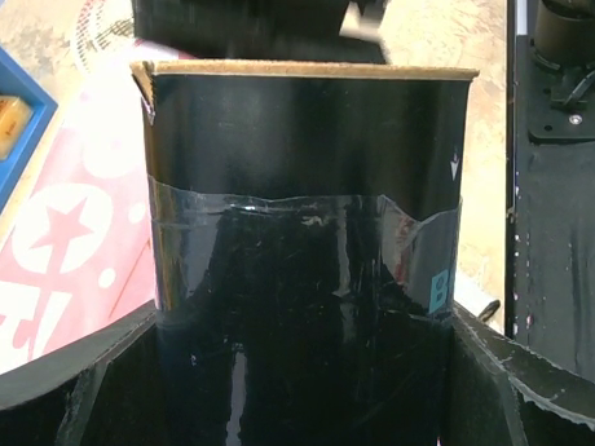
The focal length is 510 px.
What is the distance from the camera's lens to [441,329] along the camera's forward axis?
0.336 feet

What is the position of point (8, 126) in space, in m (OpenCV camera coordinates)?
(-0.309, -0.104, 0.562)

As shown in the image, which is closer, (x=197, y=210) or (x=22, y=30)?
(x=197, y=210)

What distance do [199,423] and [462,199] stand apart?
0.34 meters

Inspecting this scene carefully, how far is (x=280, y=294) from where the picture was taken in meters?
0.09

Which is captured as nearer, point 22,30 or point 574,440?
point 574,440

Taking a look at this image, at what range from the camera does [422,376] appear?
0.10m

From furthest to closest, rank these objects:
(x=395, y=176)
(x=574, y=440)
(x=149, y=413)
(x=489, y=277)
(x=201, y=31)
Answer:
1. (x=489, y=277)
2. (x=201, y=31)
3. (x=149, y=413)
4. (x=395, y=176)
5. (x=574, y=440)

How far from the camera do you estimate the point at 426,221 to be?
8.9 centimetres

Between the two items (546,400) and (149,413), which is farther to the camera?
(149,413)

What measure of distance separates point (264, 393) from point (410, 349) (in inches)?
1.12

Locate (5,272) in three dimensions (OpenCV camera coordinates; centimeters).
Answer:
(-26.4, 4.5, 47.7)

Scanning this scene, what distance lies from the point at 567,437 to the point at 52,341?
1.402 feet

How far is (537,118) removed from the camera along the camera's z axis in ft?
1.34

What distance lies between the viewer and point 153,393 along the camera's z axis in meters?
0.12

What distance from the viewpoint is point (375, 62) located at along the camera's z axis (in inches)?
8.00

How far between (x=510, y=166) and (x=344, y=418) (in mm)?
365

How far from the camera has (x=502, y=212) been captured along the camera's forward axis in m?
0.39

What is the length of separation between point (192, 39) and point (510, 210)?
29.3 cm

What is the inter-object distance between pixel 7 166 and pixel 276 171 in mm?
570

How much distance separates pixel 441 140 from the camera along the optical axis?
0.282 ft

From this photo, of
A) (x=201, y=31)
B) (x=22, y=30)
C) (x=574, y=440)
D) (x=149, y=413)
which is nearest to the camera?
(x=574, y=440)

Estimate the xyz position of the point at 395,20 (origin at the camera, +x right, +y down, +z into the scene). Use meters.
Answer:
(0.104, -0.216, 0.526)
